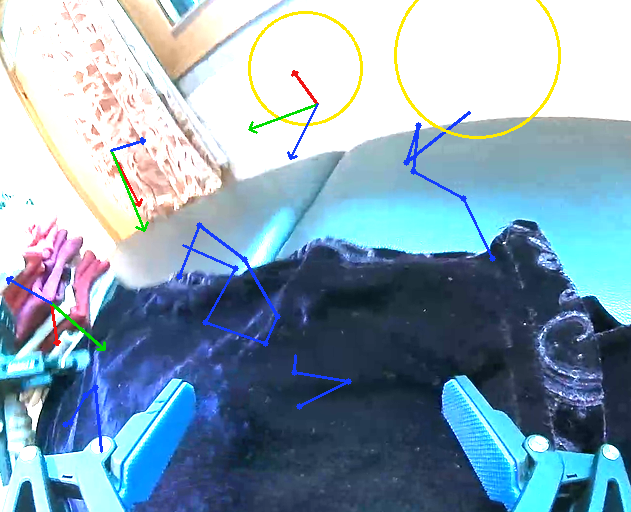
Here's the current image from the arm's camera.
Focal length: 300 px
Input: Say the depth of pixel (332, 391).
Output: 0.136 metres
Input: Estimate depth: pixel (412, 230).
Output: 0.229 metres
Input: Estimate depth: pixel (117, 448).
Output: 0.055 metres
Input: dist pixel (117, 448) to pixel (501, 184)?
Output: 0.302 metres
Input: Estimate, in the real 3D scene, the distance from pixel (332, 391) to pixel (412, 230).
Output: 0.146 metres
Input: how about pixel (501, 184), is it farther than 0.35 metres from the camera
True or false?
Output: False
